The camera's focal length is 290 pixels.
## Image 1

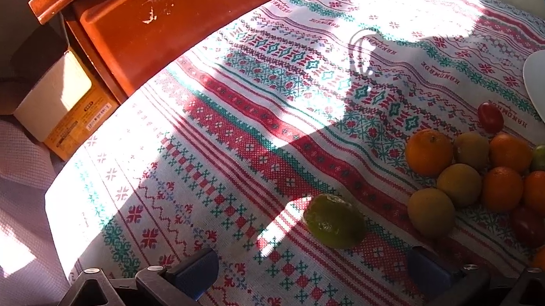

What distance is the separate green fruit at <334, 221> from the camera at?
151 mm
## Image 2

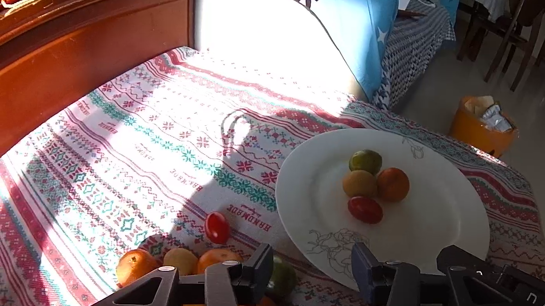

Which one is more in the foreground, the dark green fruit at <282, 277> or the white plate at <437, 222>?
the dark green fruit
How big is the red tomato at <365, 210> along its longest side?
32 mm
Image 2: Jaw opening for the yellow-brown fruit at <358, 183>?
30 mm
